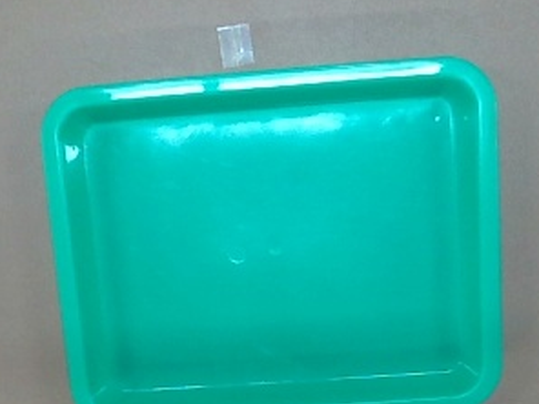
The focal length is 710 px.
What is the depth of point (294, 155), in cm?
55.4
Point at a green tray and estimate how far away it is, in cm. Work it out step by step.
Pixel: (274, 241)
Edge pixels: (56, 259), (499, 233)
Size in the image = √((499 - 56)² + (259 - 233)²) = 444 px
True size ≈ 33.5 cm
Depth = focal length · true size / size in the image = 710 · 33.5 / 444 = 53.6 cm
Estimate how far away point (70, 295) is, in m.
0.540
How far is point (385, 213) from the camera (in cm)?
55.9
